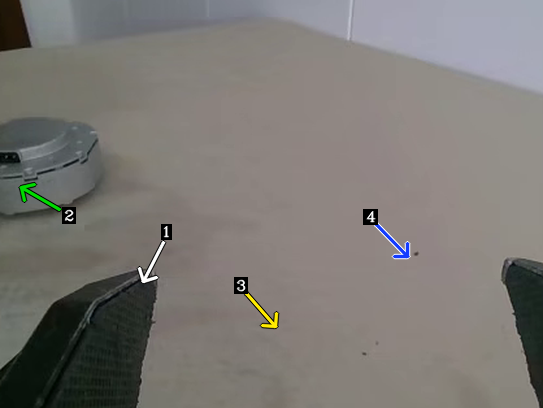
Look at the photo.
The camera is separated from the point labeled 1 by 96 mm.
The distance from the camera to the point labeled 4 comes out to 294 mm.
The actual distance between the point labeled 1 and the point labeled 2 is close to 258 mm.
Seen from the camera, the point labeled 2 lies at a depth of 319 mm.
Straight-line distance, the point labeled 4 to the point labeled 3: 96 mm.
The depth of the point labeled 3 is 244 mm.
